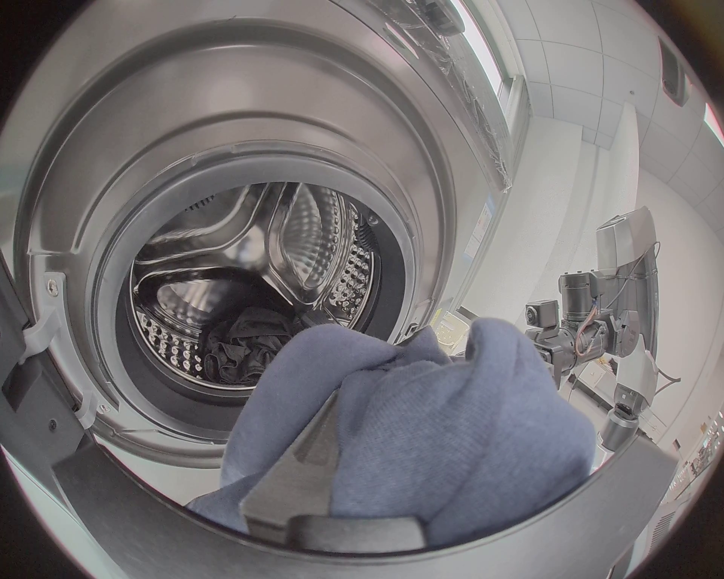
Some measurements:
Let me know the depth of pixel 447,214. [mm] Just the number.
203
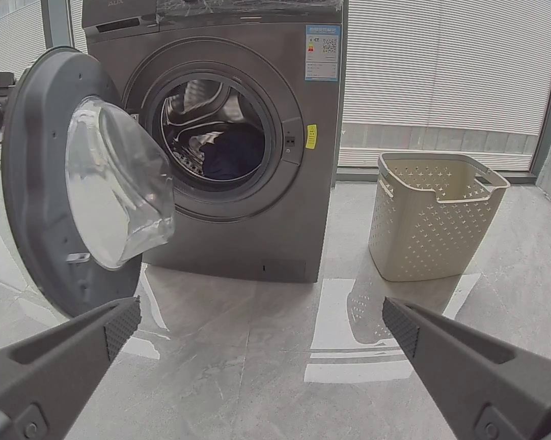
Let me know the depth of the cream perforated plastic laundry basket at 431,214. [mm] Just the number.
669
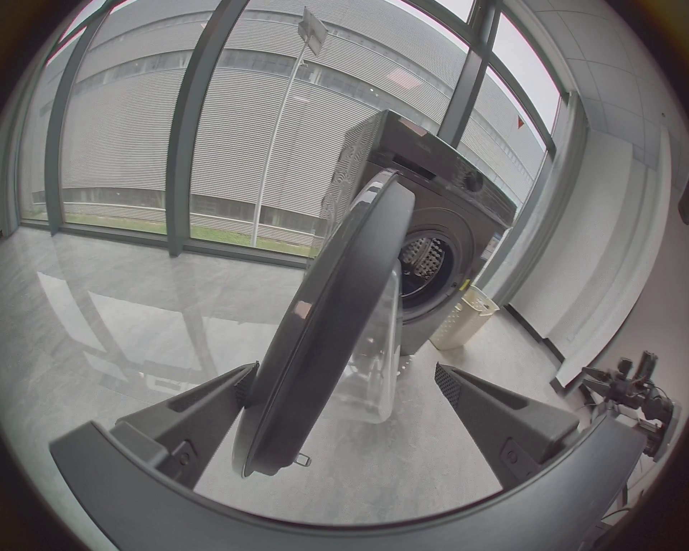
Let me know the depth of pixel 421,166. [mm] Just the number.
360
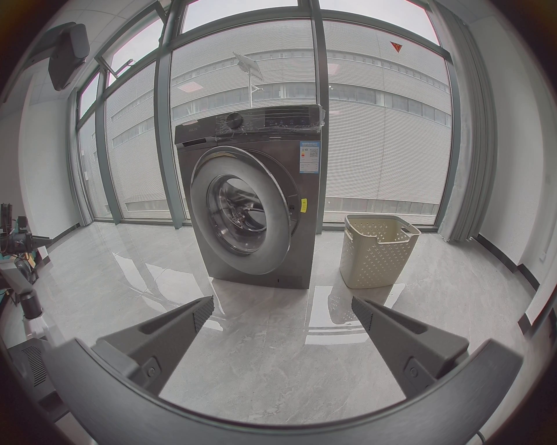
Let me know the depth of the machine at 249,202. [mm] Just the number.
610
